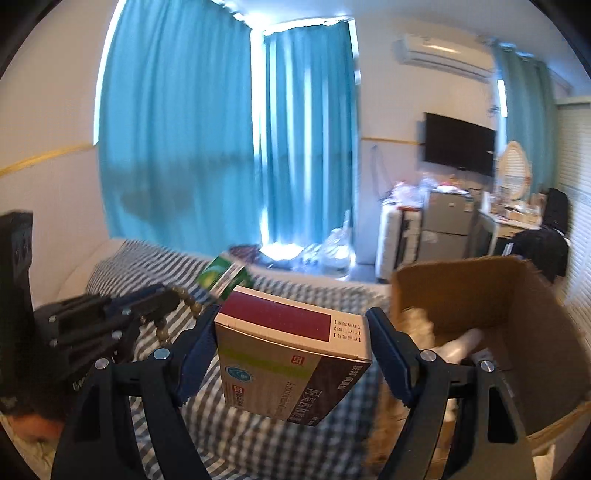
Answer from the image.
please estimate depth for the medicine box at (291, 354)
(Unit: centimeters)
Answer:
8.8cm
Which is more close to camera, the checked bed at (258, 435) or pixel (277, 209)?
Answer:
the checked bed at (258, 435)
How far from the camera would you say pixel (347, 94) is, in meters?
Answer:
1.638m
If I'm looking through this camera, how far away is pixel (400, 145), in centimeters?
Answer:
163.2cm
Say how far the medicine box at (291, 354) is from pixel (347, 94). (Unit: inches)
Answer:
83.6in
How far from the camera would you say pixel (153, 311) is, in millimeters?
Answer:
135mm
